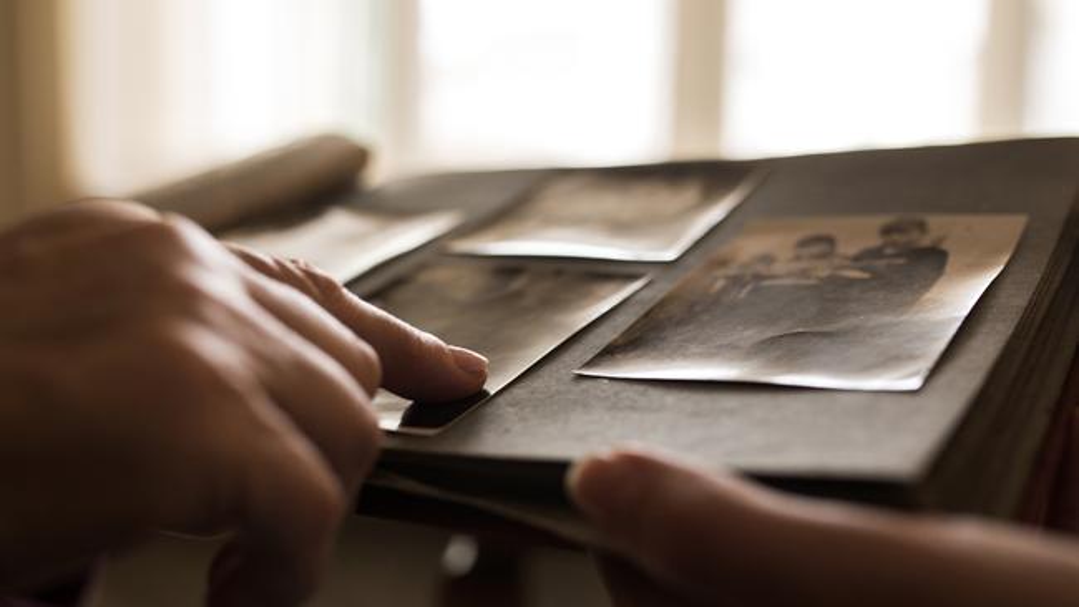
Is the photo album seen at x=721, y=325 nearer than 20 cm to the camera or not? No.
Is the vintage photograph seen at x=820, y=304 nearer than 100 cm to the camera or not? Yes.
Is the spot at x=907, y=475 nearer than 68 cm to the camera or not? Yes.
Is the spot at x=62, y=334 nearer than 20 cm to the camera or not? No.
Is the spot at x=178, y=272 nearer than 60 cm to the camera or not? Yes.
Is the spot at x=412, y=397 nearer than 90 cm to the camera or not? Yes.
